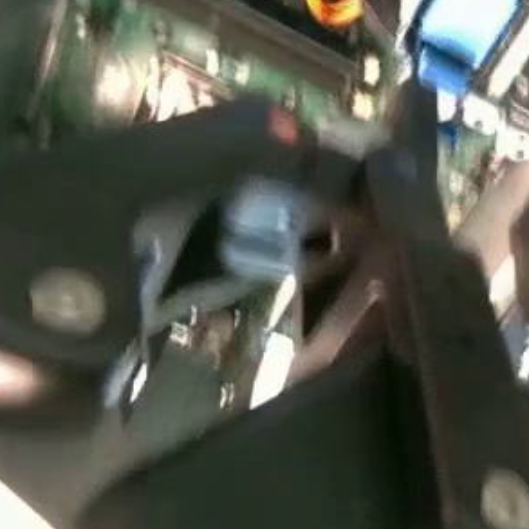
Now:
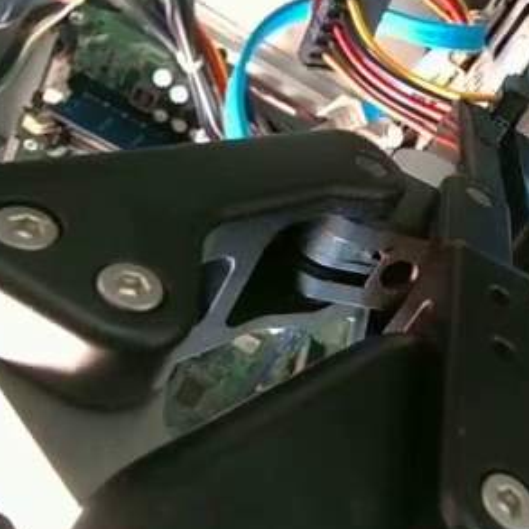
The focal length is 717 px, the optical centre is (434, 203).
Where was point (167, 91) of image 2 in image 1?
out of view
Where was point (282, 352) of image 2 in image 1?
hidden
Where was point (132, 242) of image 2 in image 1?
on the gripper
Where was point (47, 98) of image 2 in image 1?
out of view
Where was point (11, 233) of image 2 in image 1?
on the gripper
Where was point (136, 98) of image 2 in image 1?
out of view
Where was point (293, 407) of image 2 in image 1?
on the gripper
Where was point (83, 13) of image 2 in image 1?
out of view
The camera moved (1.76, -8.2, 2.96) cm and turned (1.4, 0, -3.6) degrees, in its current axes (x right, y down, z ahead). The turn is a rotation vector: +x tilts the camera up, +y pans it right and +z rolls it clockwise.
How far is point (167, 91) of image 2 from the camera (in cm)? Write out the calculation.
In image 1: out of view, so can't triangulate
Estimated depth ≈ 31.7 cm
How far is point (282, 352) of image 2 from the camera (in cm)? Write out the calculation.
In image 1: hidden, so can't triangulate
Estimated depth ≈ 38.7 cm
